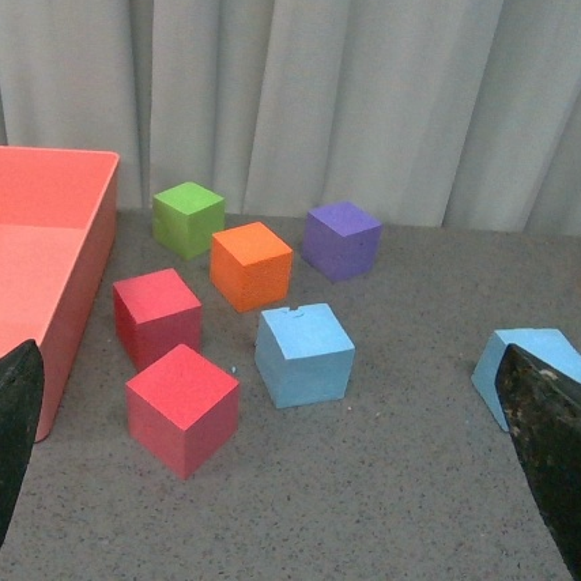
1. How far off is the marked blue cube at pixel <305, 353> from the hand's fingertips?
328 millimetres
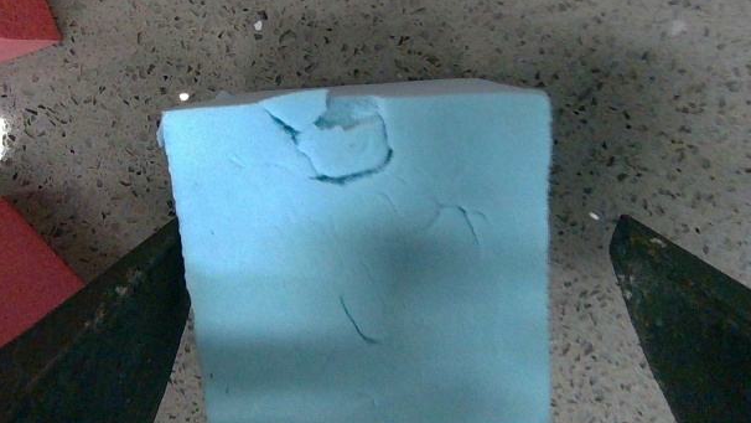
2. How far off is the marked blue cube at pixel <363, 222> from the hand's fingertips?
30 millimetres
